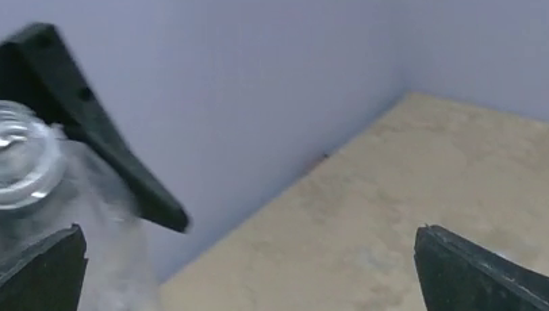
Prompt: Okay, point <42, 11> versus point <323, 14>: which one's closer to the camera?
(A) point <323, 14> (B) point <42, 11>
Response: B

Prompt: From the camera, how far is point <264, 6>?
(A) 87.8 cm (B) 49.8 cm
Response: A

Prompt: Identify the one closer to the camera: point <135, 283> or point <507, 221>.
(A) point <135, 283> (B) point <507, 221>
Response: A

